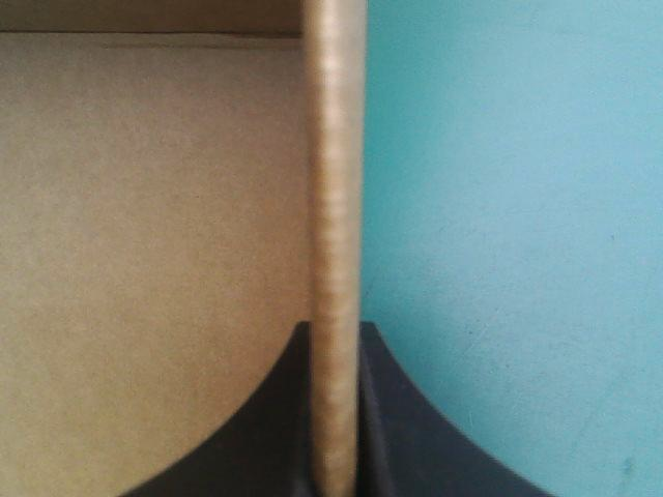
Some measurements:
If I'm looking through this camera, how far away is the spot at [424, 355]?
0.364 m
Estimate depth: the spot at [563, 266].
0.358 m
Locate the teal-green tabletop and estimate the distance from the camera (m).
[518, 206], 0.377 m
